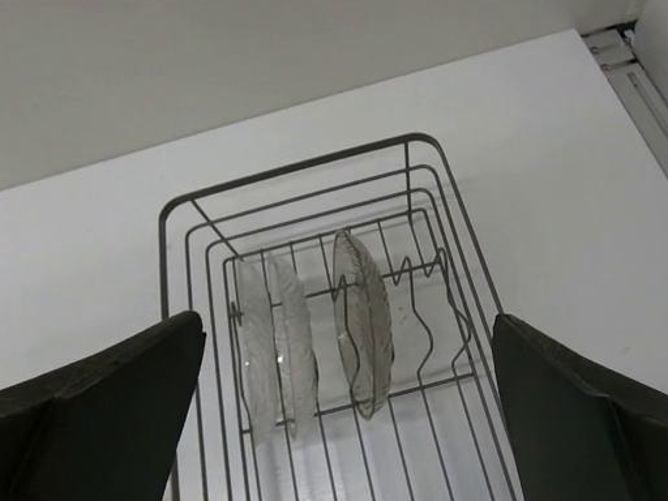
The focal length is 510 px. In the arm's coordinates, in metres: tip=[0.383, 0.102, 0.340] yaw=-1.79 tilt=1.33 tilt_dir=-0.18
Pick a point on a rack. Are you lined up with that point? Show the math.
Rack: pixel (407, 491)
Where the gripper would land if lowered vertically: (426, 448)
Gap right in the picture ≈ -0.017 m
Gap up in the picture ≈ -0.033 m
Picture right, in the arm's axes = (cos(yaw), sin(yaw)) = (cos(-1.79), sin(-1.79)) = (-0.217, -0.976)
Picture up, in the arm's axes = (-sin(yaw), cos(yaw)) = (0.976, -0.217)
Move = gap right × picture right + gap up × picture up = -0.017 × (-0.217, -0.976) + (-0.033) × (0.976, -0.217) = (-0.029, 0.024) m
Goal = tip + move = (0.383, 0.102) + (-0.029, 0.024) = (0.354, 0.126) m
Length of the move = √((-0.029)² + 0.024²) = 0.038 m
Lined up (within 0.02 m)? 0.038 ≥ 0.02, so no
